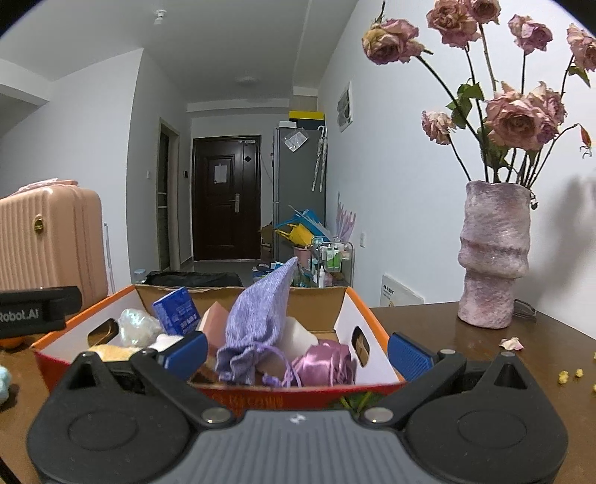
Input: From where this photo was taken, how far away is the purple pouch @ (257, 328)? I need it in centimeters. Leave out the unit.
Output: 21.1
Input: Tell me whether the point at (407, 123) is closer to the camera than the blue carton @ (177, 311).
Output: Nope
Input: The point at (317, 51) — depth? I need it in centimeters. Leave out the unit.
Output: 217.8
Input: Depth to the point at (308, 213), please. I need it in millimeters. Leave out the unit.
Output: 2537
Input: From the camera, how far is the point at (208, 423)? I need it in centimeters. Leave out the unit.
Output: 5.2
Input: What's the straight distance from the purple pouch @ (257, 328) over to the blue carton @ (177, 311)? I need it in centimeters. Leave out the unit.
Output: 15.5
